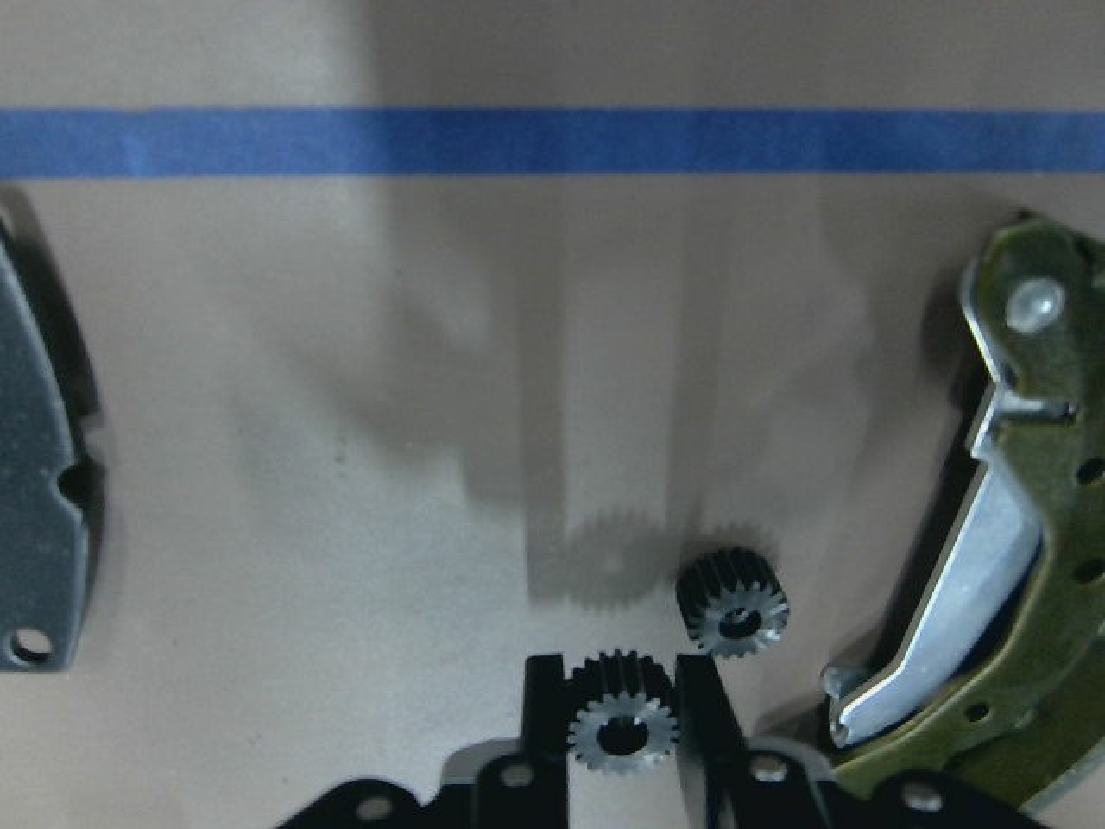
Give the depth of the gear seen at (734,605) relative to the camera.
162 millimetres.

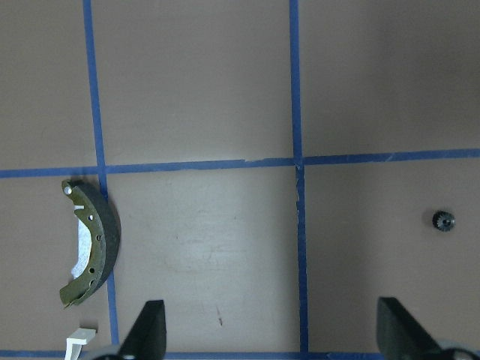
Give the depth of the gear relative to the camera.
398 millimetres.

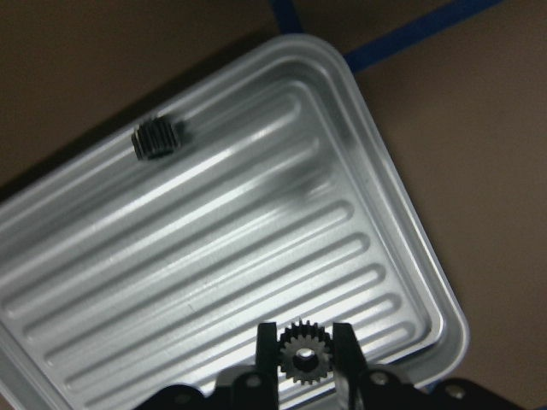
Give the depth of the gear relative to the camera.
142 millimetres.

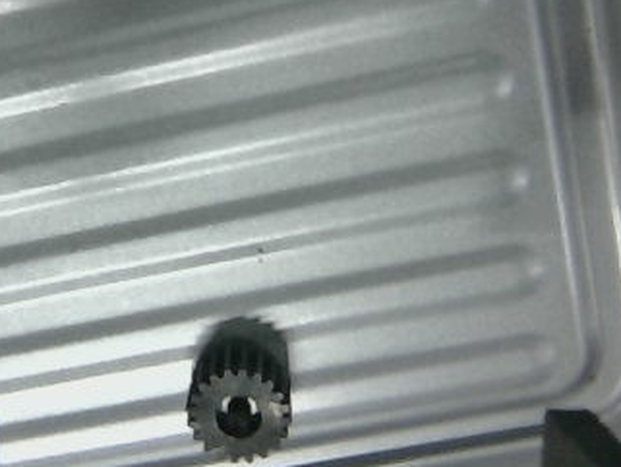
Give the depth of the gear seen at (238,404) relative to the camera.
186 millimetres.

